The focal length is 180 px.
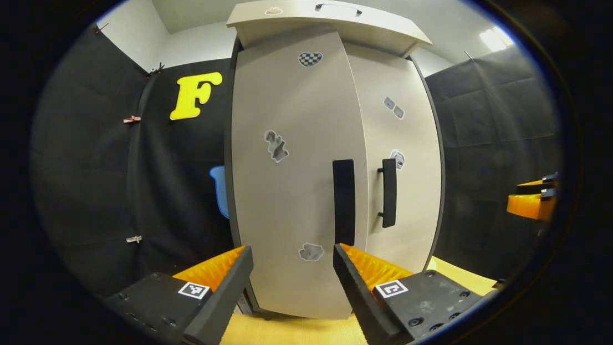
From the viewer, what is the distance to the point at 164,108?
66.1 cm

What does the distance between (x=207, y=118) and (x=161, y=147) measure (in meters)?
0.298

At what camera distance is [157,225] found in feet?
2.070

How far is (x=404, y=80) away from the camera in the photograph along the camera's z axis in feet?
1.121

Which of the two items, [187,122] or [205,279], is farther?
[187,122]

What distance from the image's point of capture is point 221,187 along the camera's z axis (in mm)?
767

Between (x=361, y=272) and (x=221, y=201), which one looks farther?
(x=221, y=201)

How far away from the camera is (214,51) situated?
77.2cm

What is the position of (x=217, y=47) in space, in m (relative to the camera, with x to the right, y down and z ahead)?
(-0.570, -0.941, 0.779)

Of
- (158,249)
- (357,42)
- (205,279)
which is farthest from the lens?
(158,249)

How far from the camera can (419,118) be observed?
0.343m

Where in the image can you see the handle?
(343, 201)

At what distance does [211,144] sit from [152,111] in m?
0.443

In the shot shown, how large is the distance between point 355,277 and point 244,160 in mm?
292

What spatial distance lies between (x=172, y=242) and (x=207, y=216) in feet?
0.958

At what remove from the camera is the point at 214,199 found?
75.6 cm

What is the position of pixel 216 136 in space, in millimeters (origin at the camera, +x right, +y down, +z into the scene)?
(-433, -198, 766)

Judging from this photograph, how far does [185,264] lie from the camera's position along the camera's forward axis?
2.220 ft
